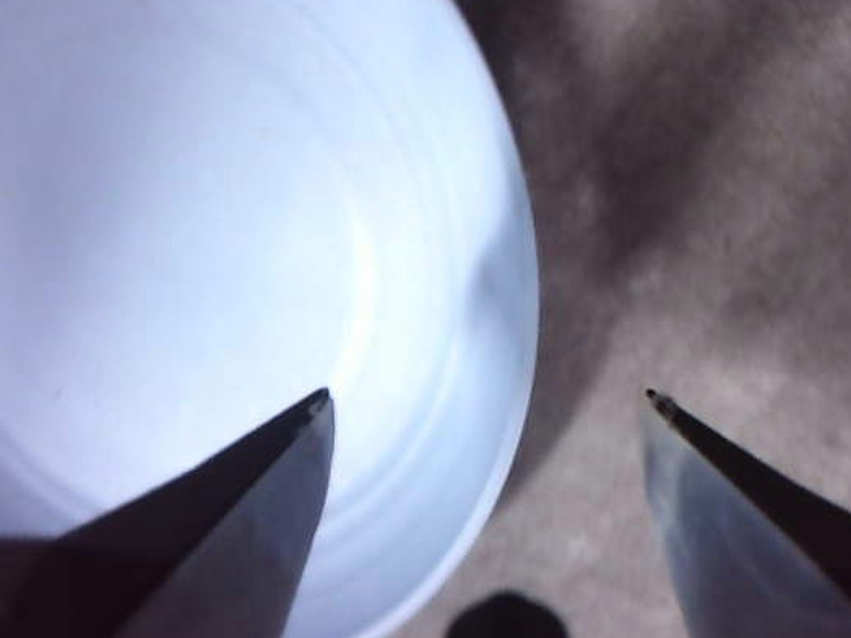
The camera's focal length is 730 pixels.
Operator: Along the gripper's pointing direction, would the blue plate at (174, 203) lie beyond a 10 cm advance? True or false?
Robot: false
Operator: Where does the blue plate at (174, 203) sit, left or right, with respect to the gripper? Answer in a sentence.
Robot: To center on the blue plate at (174, 203), the arm must translate left.
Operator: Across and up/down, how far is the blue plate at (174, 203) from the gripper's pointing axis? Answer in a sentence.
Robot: It's 7.9 cm left and 2.2 cm up in the gripper's frame.
